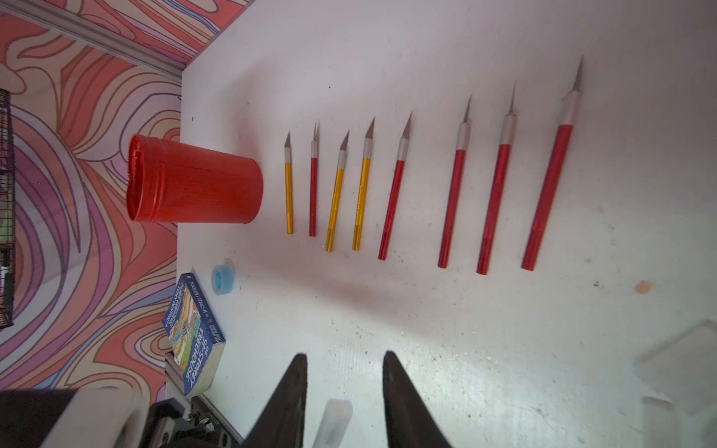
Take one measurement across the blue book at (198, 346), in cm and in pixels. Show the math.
True span ≈ 21.8 cm
Opposite edges: (178, 281), (210, 385)
Span in pixels = √((210 - 178)² + (385 - 281)²) = 109 px
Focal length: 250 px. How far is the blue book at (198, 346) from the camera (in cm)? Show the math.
Depth = focal length · true span / span in pixels = 250 · 21.8 / 109 = 50.0 cm
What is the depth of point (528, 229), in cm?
18.6
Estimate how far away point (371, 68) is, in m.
0.278
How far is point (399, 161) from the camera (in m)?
0.248
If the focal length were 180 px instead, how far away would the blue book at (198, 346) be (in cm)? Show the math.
Depth = focal length · true span / span in pixels = 180 · 21.8 / 109 = 36.0 cm
